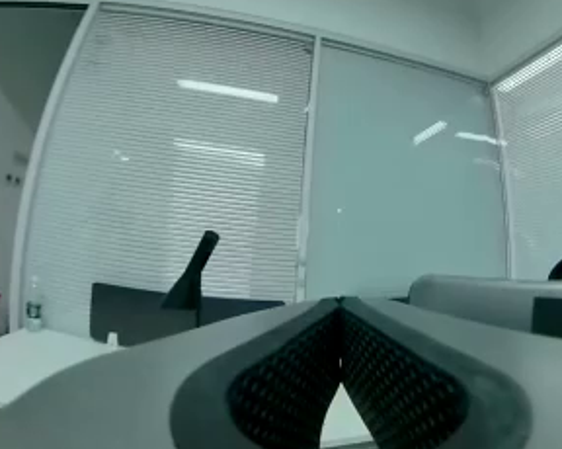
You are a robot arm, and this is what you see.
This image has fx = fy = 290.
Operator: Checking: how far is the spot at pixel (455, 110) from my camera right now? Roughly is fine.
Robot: 5 feet or so.
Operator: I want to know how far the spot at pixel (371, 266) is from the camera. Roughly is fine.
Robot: 5 feet, roughly.
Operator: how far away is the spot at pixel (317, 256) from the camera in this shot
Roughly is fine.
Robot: Somewhere near 4 feet.
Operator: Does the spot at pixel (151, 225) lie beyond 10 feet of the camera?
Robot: no
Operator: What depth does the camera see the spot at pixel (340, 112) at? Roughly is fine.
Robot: Roughly 5 feet.
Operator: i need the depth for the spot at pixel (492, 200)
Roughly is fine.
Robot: The camera is 5 feet from the spot at pixel (492, 200).
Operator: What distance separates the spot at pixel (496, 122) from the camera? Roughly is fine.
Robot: Somewhere near 5 feet.
